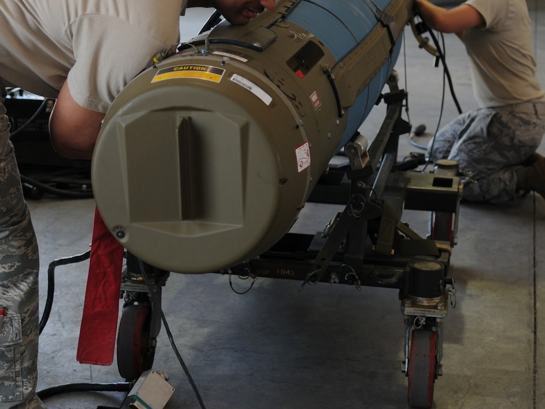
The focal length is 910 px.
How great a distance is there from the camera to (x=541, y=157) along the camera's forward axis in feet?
12.5

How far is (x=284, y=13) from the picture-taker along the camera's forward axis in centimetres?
229

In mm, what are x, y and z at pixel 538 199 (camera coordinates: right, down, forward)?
(1159, -25, 4008)

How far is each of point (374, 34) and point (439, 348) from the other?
92cm

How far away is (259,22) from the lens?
2136mm

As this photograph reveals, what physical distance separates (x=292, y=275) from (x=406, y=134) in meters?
2.68

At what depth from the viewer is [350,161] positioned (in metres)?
2.42

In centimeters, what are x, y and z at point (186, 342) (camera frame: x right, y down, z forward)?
(-25, 40, 270)

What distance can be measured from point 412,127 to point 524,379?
254cm

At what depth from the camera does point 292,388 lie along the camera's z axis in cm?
246

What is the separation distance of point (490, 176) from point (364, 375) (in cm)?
155

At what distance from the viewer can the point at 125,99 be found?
5.67ft

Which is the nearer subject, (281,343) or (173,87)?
(173,87)

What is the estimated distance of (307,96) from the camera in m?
1.98

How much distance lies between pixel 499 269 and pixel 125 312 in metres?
1.44

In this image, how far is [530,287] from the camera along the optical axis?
3.12 metres

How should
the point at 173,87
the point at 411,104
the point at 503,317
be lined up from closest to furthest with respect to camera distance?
1. the point at 173,87
2. the point at 503,317
3. the point at 411,104

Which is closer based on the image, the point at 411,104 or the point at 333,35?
the point at 333,35

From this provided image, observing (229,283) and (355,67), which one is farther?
(229,283)

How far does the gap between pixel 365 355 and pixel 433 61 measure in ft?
15.1

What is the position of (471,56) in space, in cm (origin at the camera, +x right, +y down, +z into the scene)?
(84, -62, 386)

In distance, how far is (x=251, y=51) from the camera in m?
1.92

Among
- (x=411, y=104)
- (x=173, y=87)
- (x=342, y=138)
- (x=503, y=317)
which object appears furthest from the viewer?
(x=411, y=104)
